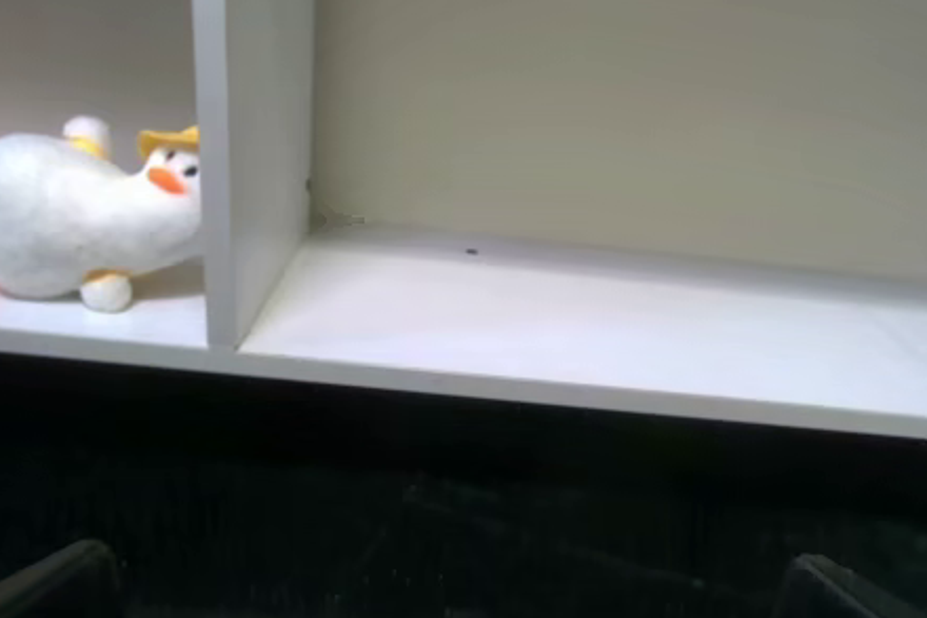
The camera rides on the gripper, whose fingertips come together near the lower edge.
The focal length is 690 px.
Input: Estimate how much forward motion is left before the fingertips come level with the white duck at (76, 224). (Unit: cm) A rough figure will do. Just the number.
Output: 21
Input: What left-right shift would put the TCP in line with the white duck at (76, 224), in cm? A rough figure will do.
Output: left: 17
